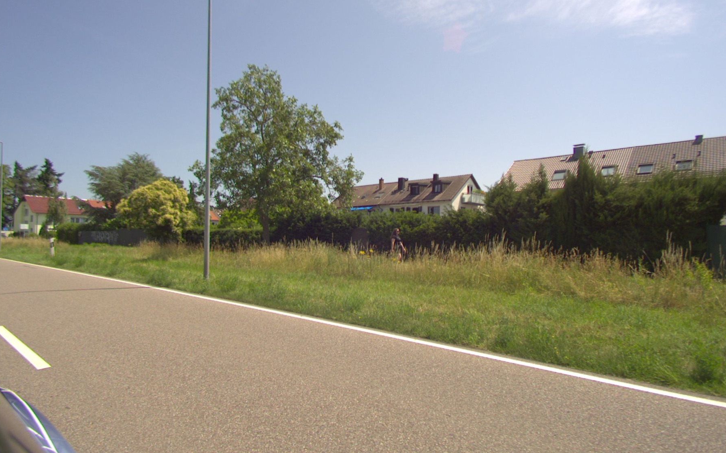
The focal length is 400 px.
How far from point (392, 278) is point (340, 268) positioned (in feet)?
5.48

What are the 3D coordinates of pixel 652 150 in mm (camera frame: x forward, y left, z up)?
(40149, -28601, 7328)

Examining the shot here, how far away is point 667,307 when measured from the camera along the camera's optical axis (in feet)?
23.2

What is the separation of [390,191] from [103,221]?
38619 mm

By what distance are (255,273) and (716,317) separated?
1137 centimetres

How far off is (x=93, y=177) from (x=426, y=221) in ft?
155

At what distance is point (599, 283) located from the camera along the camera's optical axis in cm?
776

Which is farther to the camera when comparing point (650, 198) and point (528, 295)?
point (650, 198)

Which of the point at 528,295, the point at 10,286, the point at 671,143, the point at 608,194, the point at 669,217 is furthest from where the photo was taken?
the point at 671,143

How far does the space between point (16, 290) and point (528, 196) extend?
679 inches

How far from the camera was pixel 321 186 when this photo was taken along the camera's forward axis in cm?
2600

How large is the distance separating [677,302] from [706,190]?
8416mm

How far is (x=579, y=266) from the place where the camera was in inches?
333

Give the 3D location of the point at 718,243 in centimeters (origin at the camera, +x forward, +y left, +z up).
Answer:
(1249, -1084, -49)

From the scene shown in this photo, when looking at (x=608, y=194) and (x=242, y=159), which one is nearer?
(x=608, y=194)

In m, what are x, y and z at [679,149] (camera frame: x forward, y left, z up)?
(38.28, -29.72, 7.07)

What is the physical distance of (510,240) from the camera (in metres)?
16.7

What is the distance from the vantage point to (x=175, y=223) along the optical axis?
31.6 meters

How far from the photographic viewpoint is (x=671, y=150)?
38.8 meters

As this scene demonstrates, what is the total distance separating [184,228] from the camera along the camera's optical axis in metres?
32.7

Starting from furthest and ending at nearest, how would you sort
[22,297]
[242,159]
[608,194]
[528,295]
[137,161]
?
[137,161], [242,159], [608,194], [22,297], [528,295]

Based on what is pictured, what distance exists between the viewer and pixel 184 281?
11494 millimetres

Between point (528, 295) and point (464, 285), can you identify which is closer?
point (528, 295)
